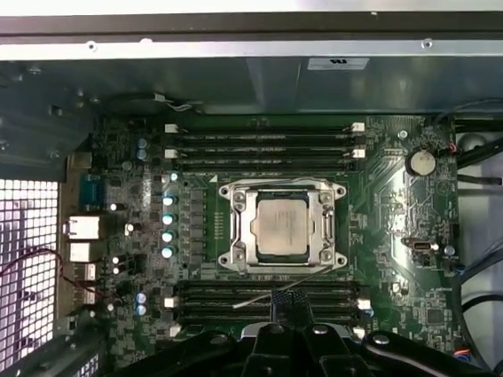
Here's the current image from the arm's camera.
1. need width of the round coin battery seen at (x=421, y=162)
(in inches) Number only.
0.9
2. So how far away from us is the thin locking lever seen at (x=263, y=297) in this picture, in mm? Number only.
278
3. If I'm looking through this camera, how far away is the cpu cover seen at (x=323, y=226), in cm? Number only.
27.8
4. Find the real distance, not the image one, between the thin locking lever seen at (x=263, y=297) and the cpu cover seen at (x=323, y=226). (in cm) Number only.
7.4
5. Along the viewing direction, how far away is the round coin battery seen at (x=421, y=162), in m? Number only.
0.281
